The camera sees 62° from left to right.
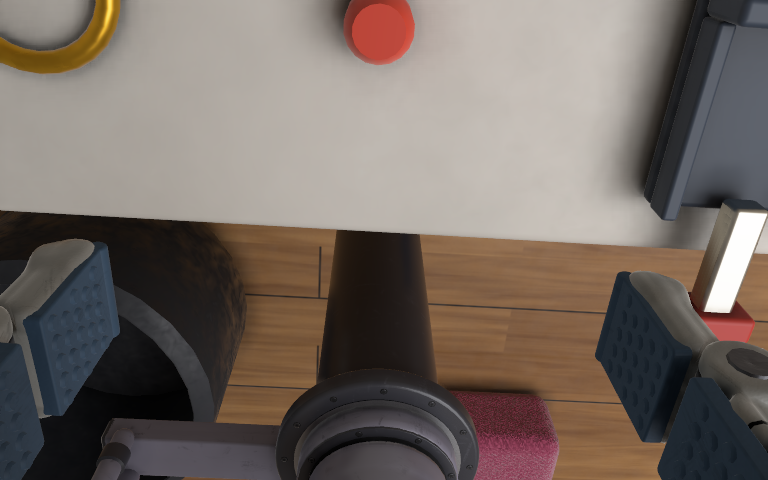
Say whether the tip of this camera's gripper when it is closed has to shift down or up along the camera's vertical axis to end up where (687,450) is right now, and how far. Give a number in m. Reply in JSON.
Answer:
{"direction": "down", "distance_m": 0.021}

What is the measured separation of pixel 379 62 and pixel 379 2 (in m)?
0.038

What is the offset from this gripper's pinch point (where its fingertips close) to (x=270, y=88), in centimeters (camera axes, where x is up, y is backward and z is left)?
(12.1, -31.8, 7.6)

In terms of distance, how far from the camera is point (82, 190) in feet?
1.617

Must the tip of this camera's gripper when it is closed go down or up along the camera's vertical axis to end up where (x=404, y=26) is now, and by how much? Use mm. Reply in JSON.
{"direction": "up", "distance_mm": 145}

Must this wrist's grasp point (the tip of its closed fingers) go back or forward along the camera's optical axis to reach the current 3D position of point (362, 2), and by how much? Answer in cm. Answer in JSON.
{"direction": "forward", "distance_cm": 25.7}

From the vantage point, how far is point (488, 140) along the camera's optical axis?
18.76 inches

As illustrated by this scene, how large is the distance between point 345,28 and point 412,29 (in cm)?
4.3

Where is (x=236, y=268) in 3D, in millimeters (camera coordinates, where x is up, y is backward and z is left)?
(-65, -1459, 335)

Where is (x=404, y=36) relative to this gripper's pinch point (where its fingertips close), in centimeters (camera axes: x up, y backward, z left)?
(14.0, -26.1, -1.7)

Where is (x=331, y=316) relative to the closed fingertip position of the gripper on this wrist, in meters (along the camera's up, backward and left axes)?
(-0.066, -0.524, 0.050)

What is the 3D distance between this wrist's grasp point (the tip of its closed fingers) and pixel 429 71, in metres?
0.342

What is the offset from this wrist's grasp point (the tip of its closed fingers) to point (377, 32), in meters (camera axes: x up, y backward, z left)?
(0.142, -0.260, 0.000)

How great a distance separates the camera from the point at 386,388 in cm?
49.5

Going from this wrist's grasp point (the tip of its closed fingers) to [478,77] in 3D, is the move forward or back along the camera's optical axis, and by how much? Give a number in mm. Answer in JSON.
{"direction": "forward", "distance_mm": 315}

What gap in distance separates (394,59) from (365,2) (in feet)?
0.132

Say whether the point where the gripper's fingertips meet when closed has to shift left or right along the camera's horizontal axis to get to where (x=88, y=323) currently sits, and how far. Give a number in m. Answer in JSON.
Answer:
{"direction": "left", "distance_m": 0.053}

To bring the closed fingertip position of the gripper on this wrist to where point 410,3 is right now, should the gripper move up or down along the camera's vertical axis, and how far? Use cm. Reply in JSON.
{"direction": "up", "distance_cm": 17.2}

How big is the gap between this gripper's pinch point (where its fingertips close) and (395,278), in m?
0.550

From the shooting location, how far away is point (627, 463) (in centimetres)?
178.7
